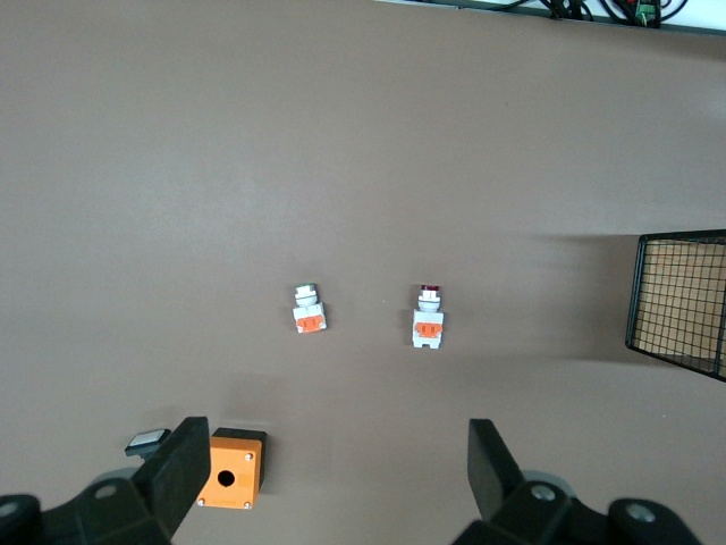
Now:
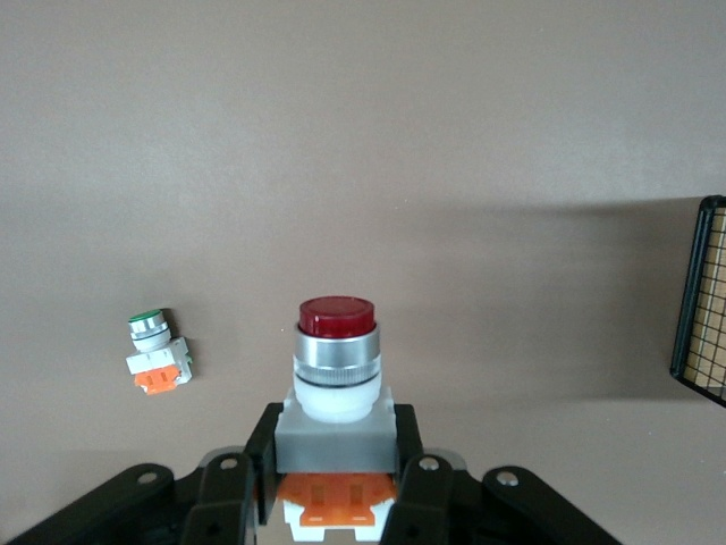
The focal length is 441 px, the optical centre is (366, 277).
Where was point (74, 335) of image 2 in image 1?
[255, 296]
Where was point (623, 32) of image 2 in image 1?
[590, 139]
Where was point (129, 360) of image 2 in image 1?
[295, 310]
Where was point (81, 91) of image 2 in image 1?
[283, 154]
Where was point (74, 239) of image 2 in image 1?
[265, 237]
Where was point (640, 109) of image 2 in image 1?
[601, 182]
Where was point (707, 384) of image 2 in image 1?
[650, 349]
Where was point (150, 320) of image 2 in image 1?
[308, 287]
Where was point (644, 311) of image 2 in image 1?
[608, 303]
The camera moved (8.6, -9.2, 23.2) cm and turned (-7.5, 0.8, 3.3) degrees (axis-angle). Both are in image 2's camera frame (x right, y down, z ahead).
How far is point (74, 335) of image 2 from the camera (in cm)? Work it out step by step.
In image 1: (255, 296)
Lens distortion: small
Corrected for the turn = (255, 296) rotated by (7.5, -0.8, -3.3) degrees = (248, 245)
Disparity in x = 248 - 74 = 174 px
Pixels from centre = 248 - 366 = -118 px
Depth = (focal length * move right - pixels from centre * move ahead) / disparity = (441 * 8.6 - (-118) * 23.2) / 174 = (3792.6 - (-2737.6)) / 174 = 6530.2 / 174 = 37.5 cm
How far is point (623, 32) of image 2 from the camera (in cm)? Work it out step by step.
In image 1: (590, 139)
Lens distortion: small
Corrected for the turn = (590, 139) rotated by (7.5, -0.8, -3.3) degrees = (584, 60)
Disparity in x = 584 - 623 = -39 px
Pixels from centre = 584 - 366 = 218 px
Depth = (focal length * move right - pixels from centre * move ahead) / disparity = (441 * 8.6 - 218 * 23.2) / (-39) = (3792.6 - 5057.6) / (-39) = -1265 / (-39) = 32.4 cm
